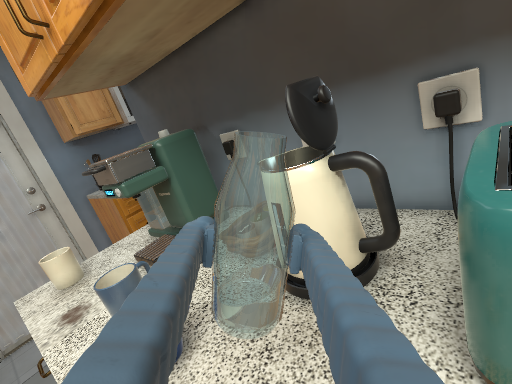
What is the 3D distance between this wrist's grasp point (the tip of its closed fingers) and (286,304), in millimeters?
206

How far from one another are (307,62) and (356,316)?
0.59 m

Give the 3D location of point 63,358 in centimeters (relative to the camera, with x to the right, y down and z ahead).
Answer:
(-34.8, 30.1, 50.5)

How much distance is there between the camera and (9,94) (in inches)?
89.02

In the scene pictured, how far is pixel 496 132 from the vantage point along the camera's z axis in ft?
1.08

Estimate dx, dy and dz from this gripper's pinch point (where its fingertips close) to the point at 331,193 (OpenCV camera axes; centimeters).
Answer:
(11.4, -5.3, 10.9)

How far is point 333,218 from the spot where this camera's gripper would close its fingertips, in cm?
16.4

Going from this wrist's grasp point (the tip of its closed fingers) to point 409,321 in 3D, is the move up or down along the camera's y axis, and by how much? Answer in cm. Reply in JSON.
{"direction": "down", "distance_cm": 10.9}

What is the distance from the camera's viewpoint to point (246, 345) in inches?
15.76

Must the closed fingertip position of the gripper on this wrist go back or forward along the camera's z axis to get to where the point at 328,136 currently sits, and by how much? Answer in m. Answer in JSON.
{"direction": "forward", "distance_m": 0.098}

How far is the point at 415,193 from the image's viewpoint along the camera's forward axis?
0.58 meters

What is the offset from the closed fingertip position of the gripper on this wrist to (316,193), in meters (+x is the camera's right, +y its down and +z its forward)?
(0.091, -0.053, 0.102)

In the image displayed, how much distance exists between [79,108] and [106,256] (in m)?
1.94

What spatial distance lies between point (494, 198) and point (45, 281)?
306.0 cm

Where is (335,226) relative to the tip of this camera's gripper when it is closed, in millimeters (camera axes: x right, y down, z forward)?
(122, -4, 115)

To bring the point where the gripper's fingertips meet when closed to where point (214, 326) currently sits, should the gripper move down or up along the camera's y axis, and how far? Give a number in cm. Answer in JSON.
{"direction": "down", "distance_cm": 16.5}

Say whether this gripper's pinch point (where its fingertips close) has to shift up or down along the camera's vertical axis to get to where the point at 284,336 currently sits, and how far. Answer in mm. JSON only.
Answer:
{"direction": "down", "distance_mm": 149}

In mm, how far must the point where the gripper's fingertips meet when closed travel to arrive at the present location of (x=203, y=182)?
548

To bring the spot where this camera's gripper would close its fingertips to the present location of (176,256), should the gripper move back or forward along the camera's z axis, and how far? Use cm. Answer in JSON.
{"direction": "back", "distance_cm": 12.2}

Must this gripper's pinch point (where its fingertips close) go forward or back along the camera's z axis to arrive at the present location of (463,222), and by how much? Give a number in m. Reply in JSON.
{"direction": "back", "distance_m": 0.065}
